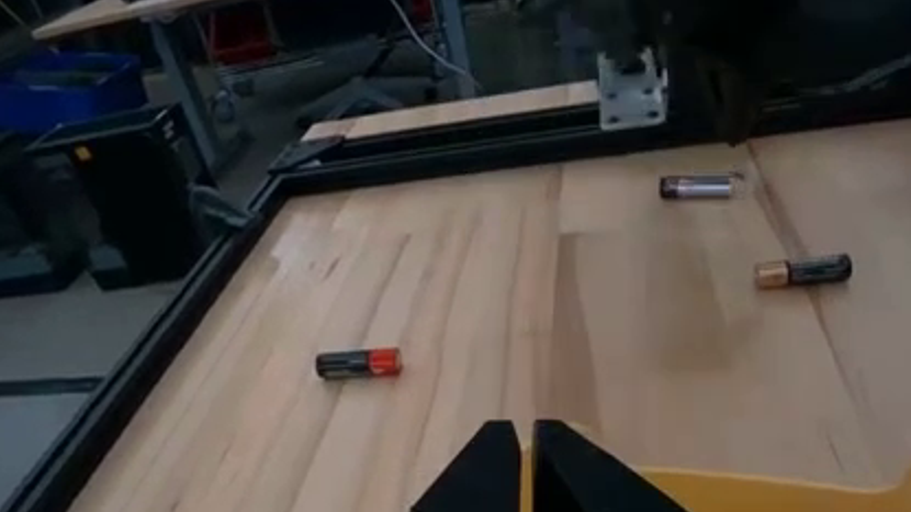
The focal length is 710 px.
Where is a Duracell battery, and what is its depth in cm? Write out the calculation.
Location: (372, 363)
Endpoints: (316, 367), (399, 361)
Span in pixels = sqrt((399 - 316)**2 + (367 - 361)**2) = 83 px
Real span ~ 5.0 cm
Depth = focal length * real span / span in pixels = 710 * 5.0 / 83 = 42.8 cm
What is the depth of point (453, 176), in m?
0.606
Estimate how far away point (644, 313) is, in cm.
40.4
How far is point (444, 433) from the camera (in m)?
0.360
